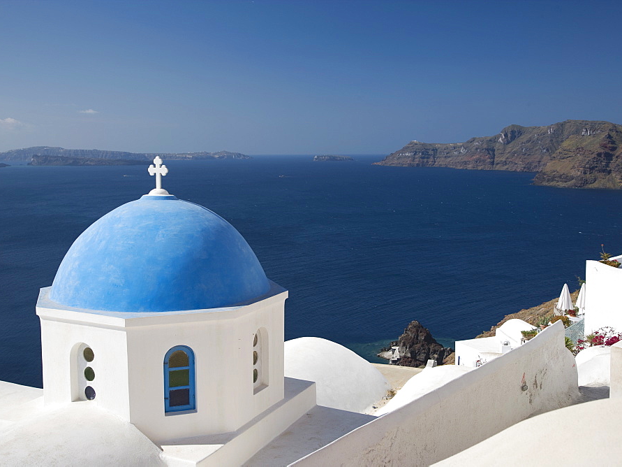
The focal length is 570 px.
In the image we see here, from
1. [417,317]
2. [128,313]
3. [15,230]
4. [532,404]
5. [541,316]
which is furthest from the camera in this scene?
[15,230]

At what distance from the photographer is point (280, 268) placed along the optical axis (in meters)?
54.8

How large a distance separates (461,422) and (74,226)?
228 ft

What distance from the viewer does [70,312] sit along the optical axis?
7.92m

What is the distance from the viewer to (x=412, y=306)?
4638 centimetres

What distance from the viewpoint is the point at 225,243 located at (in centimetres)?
882

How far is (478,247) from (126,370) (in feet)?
216

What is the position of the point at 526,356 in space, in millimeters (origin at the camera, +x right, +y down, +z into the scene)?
(3541, 2013, 9436)

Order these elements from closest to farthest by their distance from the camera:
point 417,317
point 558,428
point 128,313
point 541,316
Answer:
point 558,428 < point 128,313 < point 541,316 < point 417,317

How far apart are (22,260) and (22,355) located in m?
23.4

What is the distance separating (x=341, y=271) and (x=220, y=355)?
47348 millimetres

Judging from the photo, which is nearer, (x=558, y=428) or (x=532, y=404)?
(x=558, y=428)

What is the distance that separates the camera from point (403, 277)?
55179 millimetres

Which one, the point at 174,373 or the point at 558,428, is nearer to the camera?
the point at 558,428

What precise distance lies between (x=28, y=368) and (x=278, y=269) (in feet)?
85.3

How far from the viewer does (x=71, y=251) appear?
889 cm

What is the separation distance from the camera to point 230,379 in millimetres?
8324

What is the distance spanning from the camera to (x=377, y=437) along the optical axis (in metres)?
7.07

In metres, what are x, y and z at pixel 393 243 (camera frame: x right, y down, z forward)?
(10.31, 1.27, 71.53)

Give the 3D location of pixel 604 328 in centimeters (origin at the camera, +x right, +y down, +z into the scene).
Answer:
(1003, 325, 1968)

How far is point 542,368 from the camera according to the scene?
9.82 m

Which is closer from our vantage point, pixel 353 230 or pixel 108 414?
pixel 108 414

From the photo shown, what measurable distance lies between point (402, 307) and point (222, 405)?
3912 centimetres
